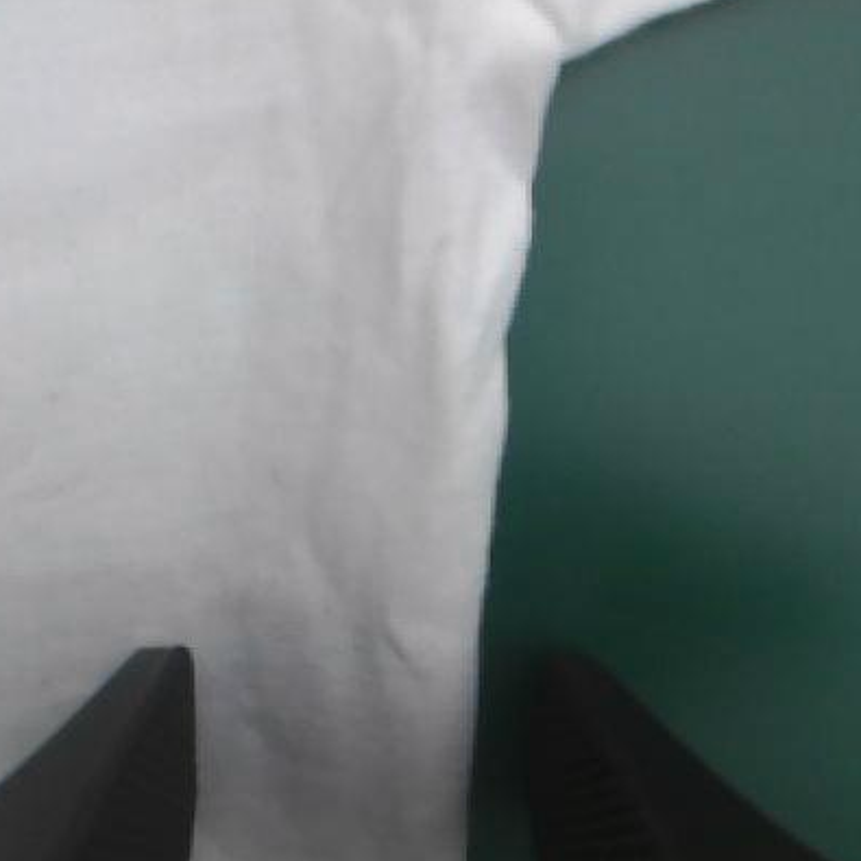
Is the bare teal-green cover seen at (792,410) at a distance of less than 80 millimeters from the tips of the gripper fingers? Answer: Yes
